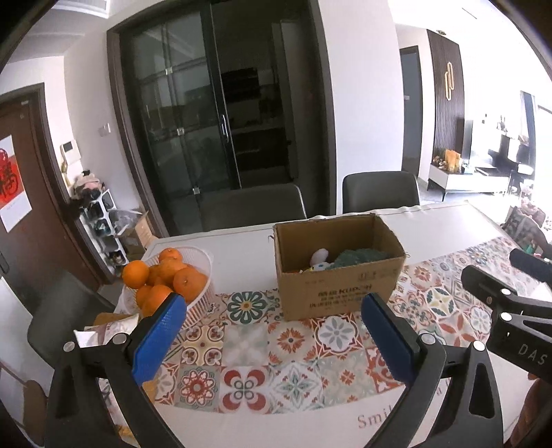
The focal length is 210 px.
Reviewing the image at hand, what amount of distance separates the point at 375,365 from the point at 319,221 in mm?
318

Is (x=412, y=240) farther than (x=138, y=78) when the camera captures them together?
No

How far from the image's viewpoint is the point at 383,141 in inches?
52.98

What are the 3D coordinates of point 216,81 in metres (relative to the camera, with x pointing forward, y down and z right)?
(1.145, -1.054, -0.395)

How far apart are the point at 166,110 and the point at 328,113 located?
1.175 meters

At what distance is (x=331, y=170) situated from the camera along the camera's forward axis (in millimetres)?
1478

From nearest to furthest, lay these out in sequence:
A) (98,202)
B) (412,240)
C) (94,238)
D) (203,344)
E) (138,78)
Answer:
(203,344) < (412,240) < (138,78) < (98,202) < (94,238)

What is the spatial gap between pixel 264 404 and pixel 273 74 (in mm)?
1827

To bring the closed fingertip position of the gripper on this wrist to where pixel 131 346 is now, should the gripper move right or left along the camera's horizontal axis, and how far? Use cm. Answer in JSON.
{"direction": "left", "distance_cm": 5.7}

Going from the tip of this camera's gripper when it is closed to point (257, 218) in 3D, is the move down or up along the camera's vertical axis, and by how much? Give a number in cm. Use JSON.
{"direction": "up", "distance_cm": 9.2}

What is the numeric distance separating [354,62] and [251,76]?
773 millimetres

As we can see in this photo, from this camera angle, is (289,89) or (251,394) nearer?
(251,394)

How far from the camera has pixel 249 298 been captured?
48.5 cm

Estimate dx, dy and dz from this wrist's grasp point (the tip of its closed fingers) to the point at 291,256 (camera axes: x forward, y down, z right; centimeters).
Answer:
(36.8, 1.8, 4.3)

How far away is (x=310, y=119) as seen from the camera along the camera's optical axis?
1.459m

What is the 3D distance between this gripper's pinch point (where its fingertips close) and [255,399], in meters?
0.300

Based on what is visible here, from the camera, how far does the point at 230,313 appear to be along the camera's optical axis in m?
0.456

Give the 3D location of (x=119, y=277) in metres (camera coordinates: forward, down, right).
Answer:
(1.673, 0.430, -1.535)

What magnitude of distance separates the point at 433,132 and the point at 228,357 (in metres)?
3.138

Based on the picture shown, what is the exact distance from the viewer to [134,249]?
5.115 ft

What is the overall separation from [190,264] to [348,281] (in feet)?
1.384

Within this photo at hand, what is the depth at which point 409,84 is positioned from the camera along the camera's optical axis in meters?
2.122

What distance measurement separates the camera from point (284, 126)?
1575 millimetres

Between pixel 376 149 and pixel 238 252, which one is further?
pixel 376 149

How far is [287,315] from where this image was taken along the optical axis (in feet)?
1.329

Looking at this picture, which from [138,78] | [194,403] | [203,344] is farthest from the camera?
[138,78]

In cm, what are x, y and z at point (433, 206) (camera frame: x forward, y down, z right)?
(71.0, -12.0, 68.3)
